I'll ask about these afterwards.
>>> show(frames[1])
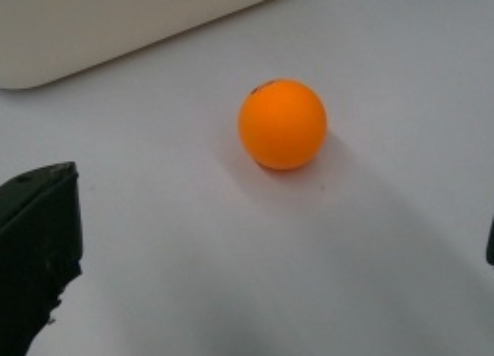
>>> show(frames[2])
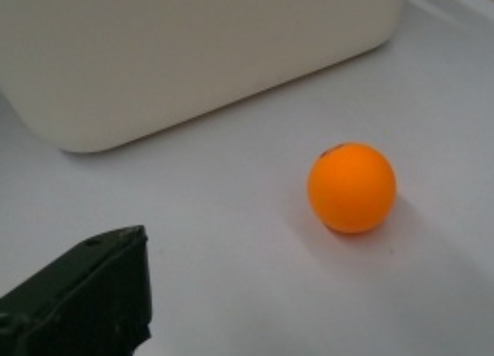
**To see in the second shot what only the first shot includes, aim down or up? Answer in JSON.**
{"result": "down"}

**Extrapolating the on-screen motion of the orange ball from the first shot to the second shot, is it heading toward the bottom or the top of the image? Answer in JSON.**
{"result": "the bottom"}

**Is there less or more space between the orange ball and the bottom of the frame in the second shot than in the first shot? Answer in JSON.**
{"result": "less"}

